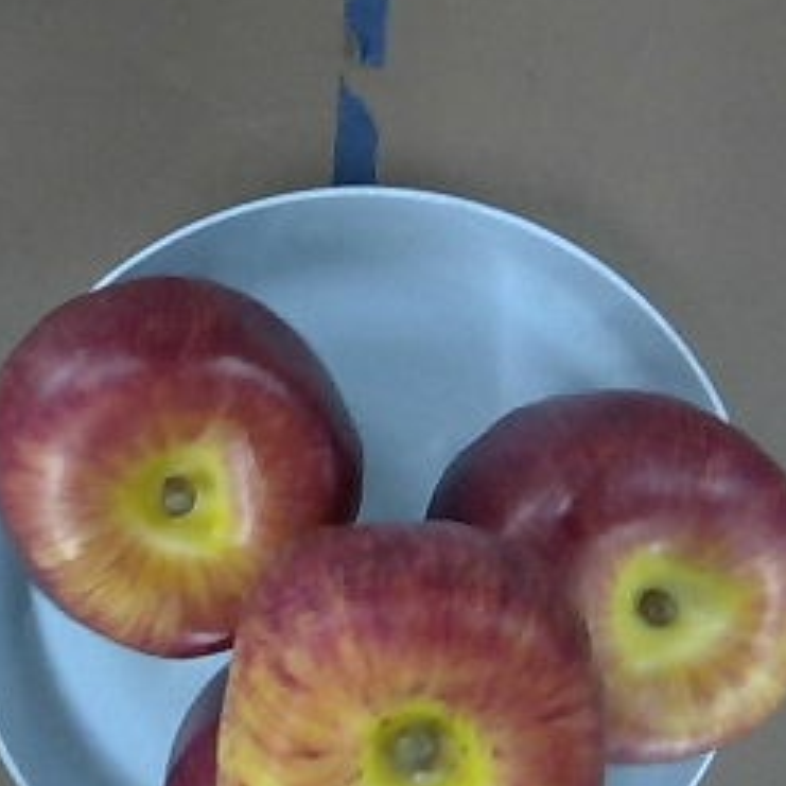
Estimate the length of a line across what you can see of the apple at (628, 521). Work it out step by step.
Real size ≈ 7.5 cm
Opposite edges: (538, 402), (772, 711)
Size in the image = √((772 - 538)² + (711 - 402)²) = 388 px
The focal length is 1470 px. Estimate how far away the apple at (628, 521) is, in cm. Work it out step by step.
Distance from the camera = focal length · real size / size in the image = 1470 · 7.5 / 388 = 28.4 cm
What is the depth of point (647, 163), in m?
0.343
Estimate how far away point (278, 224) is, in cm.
32.9
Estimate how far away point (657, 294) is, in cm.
34.6
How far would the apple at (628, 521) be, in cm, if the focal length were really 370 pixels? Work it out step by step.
Distance from the camera = focal length · real size / size in the image = 370 · 7.5 / 388 = 7.2 cm
